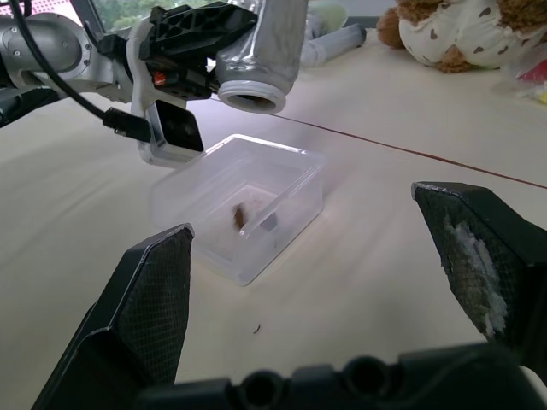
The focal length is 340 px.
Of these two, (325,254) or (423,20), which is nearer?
(325,254)

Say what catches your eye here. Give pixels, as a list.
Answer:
- box [282, 154]

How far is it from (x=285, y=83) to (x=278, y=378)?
194 mm

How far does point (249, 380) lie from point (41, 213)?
353 mm

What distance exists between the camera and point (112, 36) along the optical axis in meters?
0.260

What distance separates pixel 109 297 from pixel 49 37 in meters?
0.272

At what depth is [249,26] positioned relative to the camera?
19.8 centimetres

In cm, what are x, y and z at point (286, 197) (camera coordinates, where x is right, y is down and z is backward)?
(1.0, -0.5, -21.6)

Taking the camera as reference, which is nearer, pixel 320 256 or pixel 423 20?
pixel 320 256

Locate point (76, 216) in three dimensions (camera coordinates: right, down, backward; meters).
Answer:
(-0.183, 0.011, -0.315)

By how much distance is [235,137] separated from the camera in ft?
0.961

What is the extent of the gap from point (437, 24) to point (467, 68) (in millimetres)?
76

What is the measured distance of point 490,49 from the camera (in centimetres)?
36.8

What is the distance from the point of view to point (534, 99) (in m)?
0.342

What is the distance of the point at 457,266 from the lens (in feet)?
0.256

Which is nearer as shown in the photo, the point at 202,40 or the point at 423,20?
the point at 202,40

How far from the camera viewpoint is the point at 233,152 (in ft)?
0.966

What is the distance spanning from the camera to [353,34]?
56.4 centimetres
